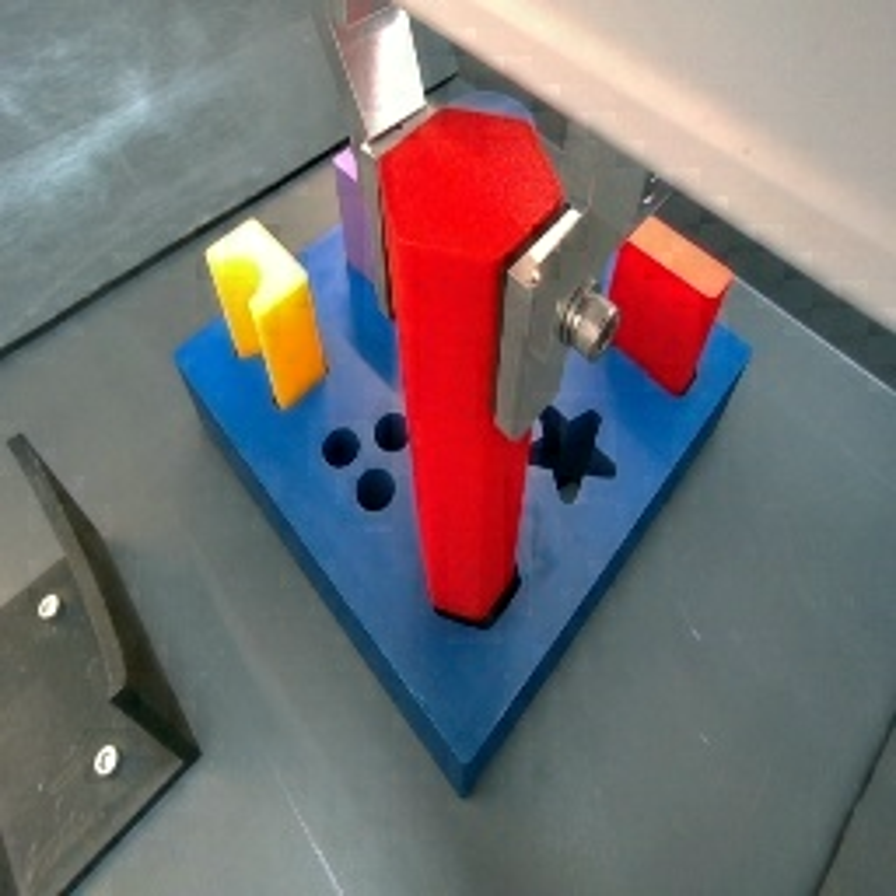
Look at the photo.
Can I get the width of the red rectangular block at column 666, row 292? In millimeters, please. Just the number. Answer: 50
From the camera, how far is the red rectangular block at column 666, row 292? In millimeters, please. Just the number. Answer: 258
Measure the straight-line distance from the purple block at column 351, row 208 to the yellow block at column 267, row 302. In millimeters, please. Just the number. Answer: 82
